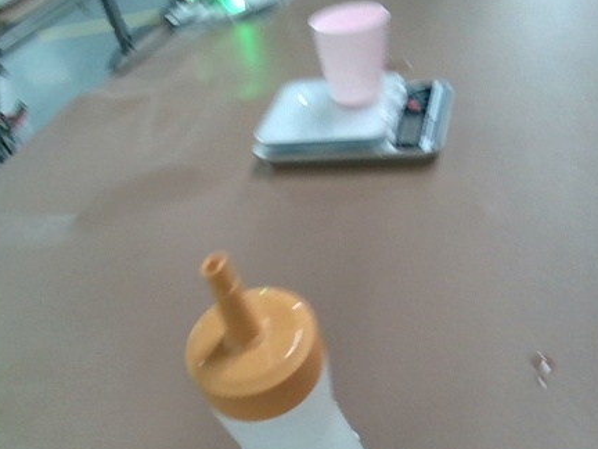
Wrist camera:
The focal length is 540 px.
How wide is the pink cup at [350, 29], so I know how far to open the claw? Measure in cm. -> 6.9 cm
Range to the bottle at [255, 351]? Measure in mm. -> 199 mm
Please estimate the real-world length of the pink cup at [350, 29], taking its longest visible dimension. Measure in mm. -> 104 mm
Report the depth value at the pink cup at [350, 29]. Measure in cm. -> 51.5 cm
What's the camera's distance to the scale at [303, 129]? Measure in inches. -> 22.7 in
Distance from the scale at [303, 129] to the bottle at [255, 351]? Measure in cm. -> 42.7 cm
